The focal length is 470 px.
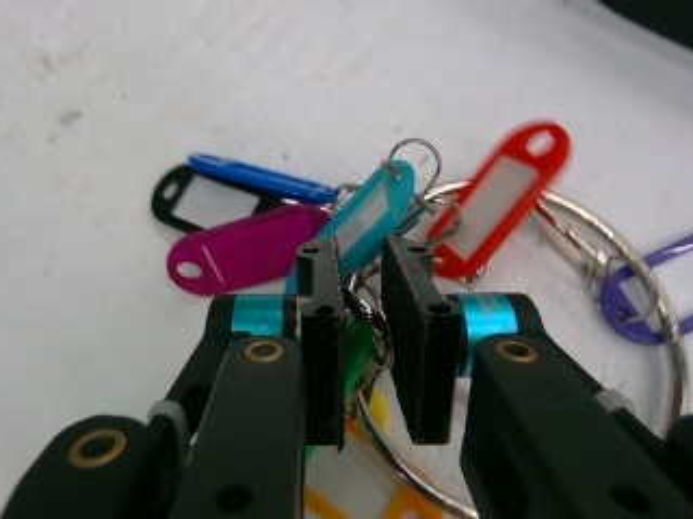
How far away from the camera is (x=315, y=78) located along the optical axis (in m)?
0.168

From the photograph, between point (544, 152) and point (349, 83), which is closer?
point (544, 152)

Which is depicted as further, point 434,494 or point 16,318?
point 16,318

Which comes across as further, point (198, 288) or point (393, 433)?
point (198, 288)

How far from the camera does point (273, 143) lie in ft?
0.516

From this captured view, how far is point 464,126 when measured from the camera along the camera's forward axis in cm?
15.8

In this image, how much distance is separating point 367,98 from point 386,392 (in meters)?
0.103

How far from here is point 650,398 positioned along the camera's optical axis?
0.123m

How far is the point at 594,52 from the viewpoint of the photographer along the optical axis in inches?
6.67

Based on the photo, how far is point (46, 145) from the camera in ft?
0.525

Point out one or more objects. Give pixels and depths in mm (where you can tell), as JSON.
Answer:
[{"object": "teal tag", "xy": [373, 217], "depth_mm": 116}, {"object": "big steel wire ring", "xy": [514, 282]}]

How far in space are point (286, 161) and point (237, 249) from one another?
1.45 inches

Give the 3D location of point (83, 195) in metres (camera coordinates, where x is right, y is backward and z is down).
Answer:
(-0.088, -0.151, -0.021)

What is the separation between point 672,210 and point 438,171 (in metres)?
0.068

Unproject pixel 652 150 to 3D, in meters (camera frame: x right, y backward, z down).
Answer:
(0.095, -0.153, -0.034)

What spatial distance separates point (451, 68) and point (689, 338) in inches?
4.33

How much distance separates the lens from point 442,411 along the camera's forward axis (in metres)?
0.080

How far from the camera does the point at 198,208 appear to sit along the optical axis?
148 millimetres
